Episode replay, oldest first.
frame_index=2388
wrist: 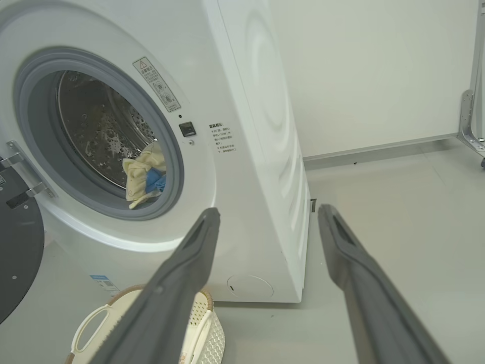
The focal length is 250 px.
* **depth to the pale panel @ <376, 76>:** 76.7 centimeters.
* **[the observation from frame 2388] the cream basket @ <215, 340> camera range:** 48.1 centimeters.
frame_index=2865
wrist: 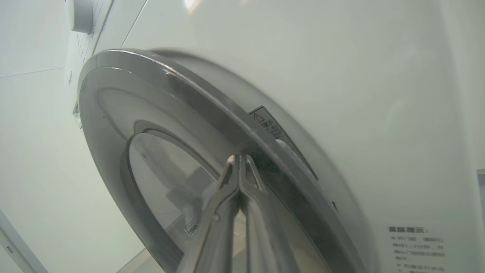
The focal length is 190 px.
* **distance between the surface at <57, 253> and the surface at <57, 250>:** 0.9 centimeters.
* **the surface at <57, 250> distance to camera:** 79.6 centimeters.
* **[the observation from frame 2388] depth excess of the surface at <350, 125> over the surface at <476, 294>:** 43.0 centimeters.
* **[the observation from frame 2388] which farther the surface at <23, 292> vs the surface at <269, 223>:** The surface at <23, 292>.
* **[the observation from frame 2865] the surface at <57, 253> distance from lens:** 79.8 centimeters.
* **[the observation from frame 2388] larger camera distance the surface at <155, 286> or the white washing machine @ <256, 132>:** The white washing machine @ <256, 132>.
